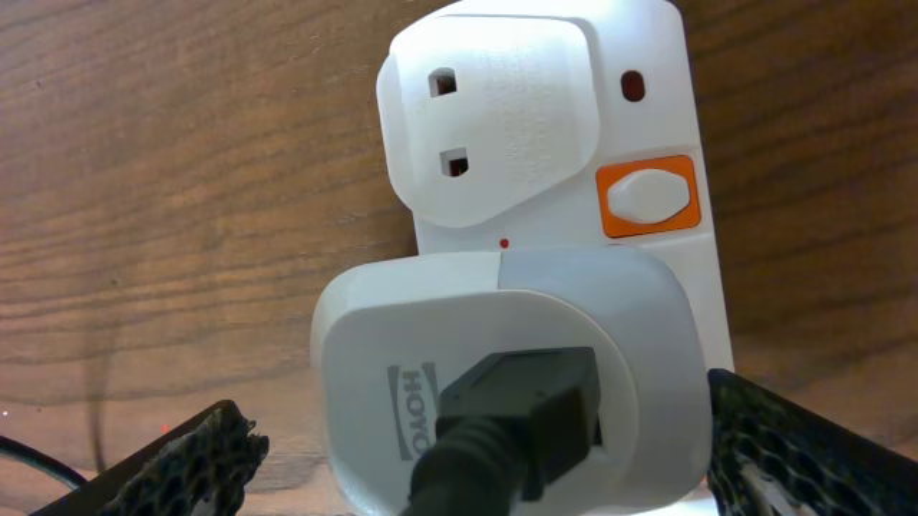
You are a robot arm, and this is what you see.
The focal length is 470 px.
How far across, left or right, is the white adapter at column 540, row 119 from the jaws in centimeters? 1.8 cm right
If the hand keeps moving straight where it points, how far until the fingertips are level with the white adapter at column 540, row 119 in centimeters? 3.0 cm
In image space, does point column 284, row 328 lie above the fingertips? yes
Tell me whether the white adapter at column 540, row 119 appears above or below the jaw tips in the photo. above
